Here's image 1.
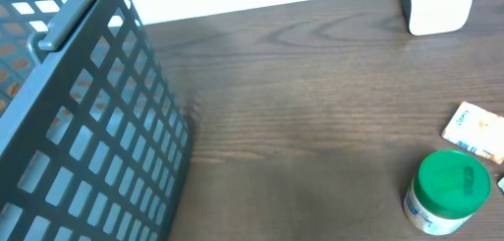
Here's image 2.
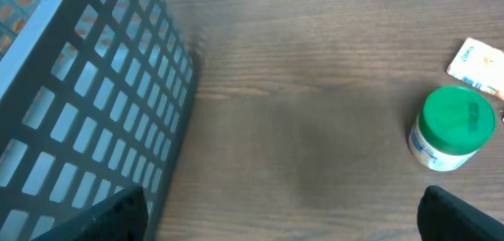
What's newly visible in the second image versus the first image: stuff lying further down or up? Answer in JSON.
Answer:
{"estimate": "down"}
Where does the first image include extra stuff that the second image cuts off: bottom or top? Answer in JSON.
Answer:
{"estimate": "top"}
